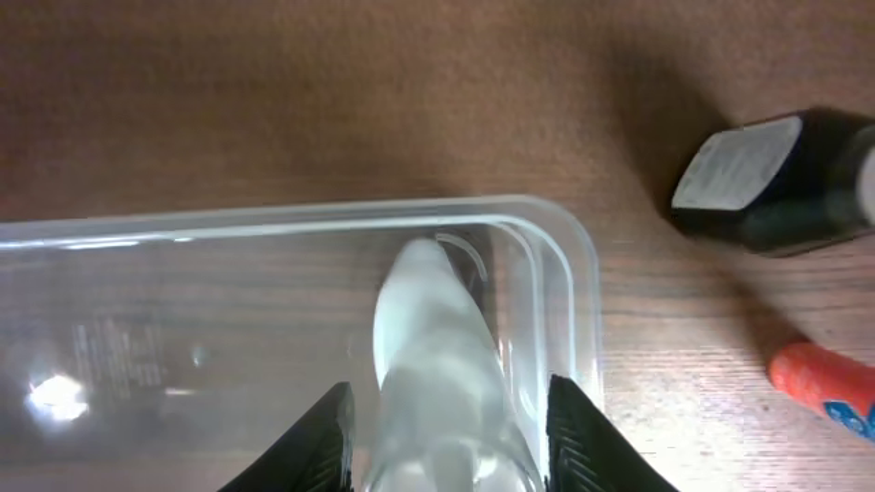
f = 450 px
Prompt: Measure the gap from the fingertips to the dark bottle at (x=775, y=186).
A. 0.064 m
B. 0.129 m
C. 0.259 m
Response: B

